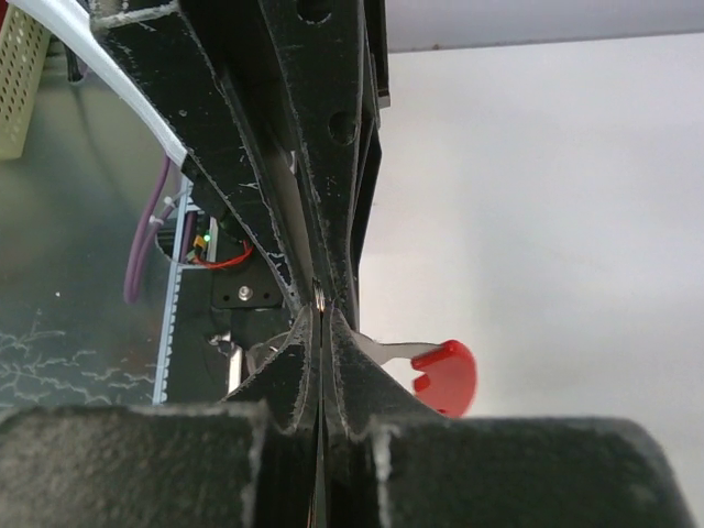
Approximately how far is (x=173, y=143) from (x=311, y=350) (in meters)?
0.325

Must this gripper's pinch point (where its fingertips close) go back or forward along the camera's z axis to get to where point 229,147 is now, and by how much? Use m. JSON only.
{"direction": "back", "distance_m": 0.023}

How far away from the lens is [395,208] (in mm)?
515

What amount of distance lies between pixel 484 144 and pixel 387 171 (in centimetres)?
11.7

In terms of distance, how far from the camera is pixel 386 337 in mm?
451

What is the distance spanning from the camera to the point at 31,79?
58.7 centimetres

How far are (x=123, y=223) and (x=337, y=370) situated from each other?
0.487m

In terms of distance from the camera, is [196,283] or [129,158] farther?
[129,158]

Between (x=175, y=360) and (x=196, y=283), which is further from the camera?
(x=196, y=283)

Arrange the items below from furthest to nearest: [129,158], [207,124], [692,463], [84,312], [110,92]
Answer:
[110,92] > [129,158] > [84,312] > [692,463] > [207,124]

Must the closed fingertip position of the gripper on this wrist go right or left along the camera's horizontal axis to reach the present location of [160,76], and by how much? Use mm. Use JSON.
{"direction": "left", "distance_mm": 35}

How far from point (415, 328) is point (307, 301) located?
0.315 meters

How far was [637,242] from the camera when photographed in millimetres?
490

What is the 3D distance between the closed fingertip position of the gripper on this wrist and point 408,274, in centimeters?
33.7

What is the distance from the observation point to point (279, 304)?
460 mm

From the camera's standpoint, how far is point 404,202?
1.701 ft

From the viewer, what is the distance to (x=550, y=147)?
1.790 ft

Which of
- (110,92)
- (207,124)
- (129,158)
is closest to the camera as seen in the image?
(207,124)

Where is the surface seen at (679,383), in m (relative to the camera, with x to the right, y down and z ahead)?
(0.286, 0.105, 0.428)

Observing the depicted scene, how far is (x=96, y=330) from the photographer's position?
453mm

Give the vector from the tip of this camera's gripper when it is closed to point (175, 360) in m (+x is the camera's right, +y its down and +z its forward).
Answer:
(-0.157, 0.074, 0.289)

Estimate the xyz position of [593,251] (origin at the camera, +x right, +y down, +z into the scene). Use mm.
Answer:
(241, -13, 487)

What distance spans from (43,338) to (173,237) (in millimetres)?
161

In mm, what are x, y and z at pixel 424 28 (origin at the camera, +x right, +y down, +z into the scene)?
(95, -316, 637)

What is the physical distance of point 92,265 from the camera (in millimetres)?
486

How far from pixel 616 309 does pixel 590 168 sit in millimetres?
165

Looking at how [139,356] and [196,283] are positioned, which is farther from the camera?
[196,283]
